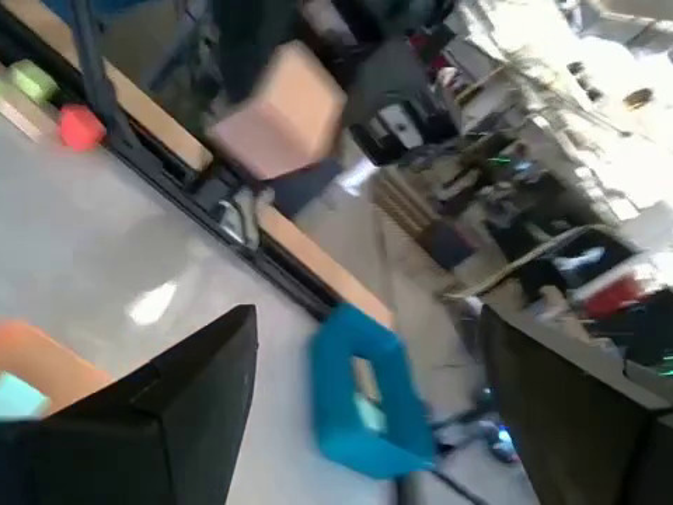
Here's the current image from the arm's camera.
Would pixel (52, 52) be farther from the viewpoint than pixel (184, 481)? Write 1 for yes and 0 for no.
1
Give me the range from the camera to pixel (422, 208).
Maybe 159.9 inches.
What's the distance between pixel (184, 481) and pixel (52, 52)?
23.9 inches or so.
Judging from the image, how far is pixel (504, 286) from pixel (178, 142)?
They're about 137.0 inches apart.
